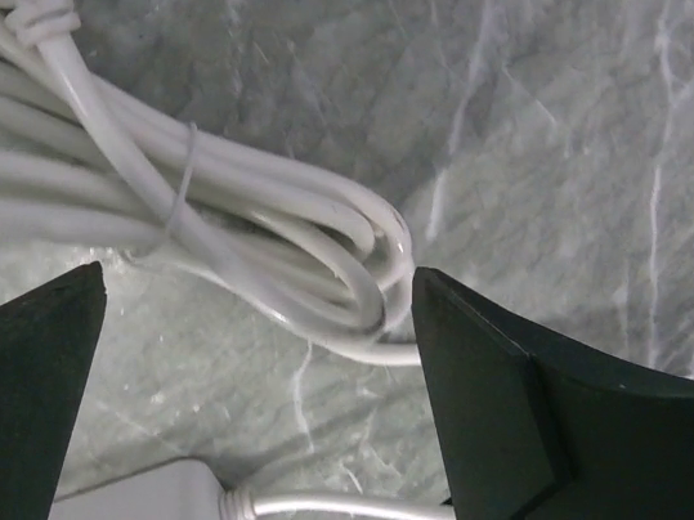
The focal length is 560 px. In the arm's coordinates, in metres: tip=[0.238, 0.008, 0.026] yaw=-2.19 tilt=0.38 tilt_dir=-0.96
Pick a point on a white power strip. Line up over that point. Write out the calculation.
White power strip: at (173, 493)
Spot straight below the gripper: (258, 278)
Gap right in the image ≈ -0.033 m
Gap up in the image ≈ -0.098 m
Image right, in the arm's axes = (cos(yaw), sin(yaw)) = (cos(-2.19), sin(-2.19)) = (-0.580, -0.814)
Image up, in the arm's axes = (-sin(yaw), cos(yaw)) = (0.814, -0.580)
Move = gap right × image right + gap up × image up = -0.033 × (-0.580, -0.814) + (-0.098) × (0.814, -0.580) = (-0.061, 0.084) m
New position = tip + move = (0.238, 0.008) + (-0.061, 0.084) = (0.177, 0.092) m
Distance to move = √((-0.061)² + 0.084²) = 0.104 m
Lined up before moving (within 0.02 m)? 0.104 ≥ 0.02, so no
